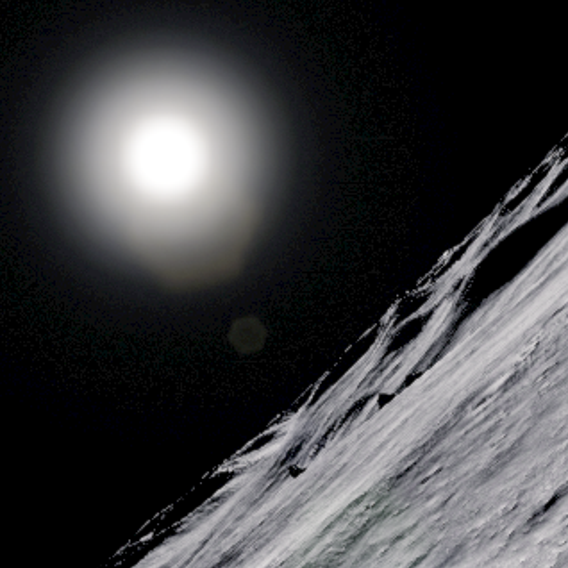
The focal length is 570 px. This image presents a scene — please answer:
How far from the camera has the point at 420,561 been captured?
33.2 feet

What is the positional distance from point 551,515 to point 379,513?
8684mm

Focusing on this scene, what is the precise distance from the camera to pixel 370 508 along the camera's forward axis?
56.5ft

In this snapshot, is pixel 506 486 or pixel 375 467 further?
pixel 375 467

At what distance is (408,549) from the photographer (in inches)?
442

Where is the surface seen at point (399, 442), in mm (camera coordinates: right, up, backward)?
(4876, -6842, -23488)

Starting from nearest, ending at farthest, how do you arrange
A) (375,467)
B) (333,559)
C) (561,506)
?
(561,506) → (333,559) → (375,467)

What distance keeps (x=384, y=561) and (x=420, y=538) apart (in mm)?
1163

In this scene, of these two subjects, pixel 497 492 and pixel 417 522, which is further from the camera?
pixel 417 522

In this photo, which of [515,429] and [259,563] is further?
[259,563]

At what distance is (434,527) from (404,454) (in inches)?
373

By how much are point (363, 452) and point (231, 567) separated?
469 inches

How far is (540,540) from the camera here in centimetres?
735

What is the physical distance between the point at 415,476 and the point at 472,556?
25.2 ft

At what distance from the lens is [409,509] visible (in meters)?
13.6

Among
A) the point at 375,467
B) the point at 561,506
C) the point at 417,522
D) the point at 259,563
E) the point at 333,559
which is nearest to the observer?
the point at 561,506

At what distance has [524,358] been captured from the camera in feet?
57.9

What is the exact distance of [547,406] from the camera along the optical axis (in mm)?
11895

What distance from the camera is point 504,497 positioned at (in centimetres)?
959

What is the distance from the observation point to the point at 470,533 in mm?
9418

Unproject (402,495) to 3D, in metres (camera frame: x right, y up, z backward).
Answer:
(3.33, -6.01, -15.28)

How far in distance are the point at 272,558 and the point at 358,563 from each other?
1252cm

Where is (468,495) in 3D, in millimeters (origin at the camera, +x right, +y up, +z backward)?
(3747, -4345, -11073)
